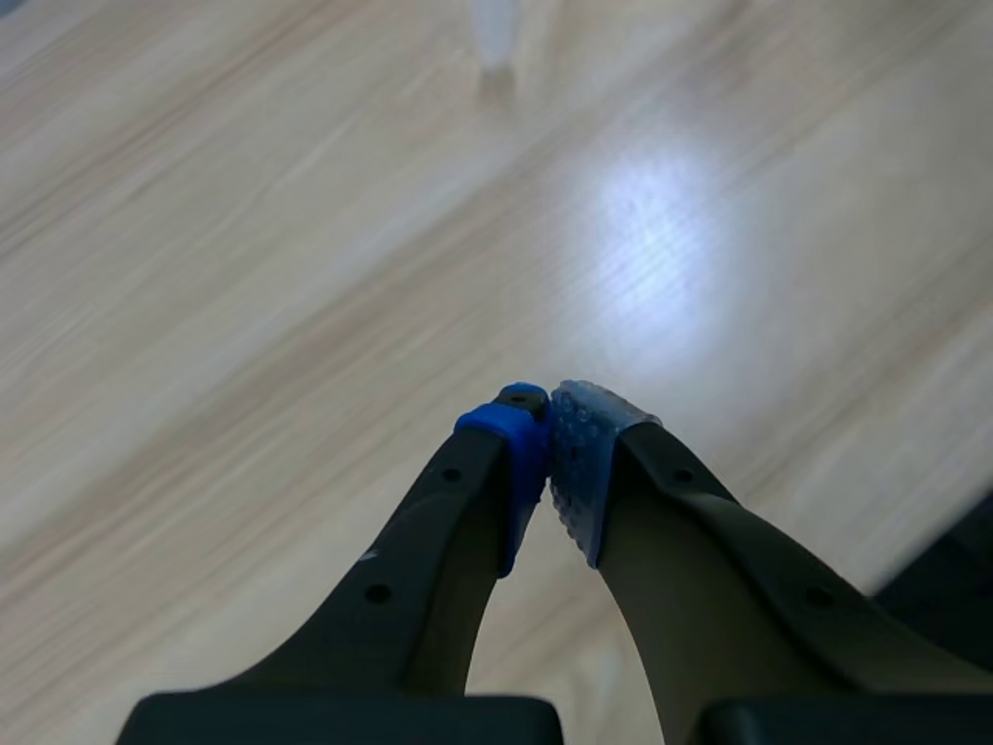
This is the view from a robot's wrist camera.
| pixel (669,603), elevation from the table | 9.3 cm |
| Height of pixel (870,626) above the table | 11.6 cm |
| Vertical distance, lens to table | 19.4 cm |
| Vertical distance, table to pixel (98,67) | 0.0 cm |
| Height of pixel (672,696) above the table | 8.6 cm |
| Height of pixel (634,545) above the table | 8.7 cm |
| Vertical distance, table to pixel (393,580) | 12.2 cm |
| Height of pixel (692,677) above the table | 9.4 cm |
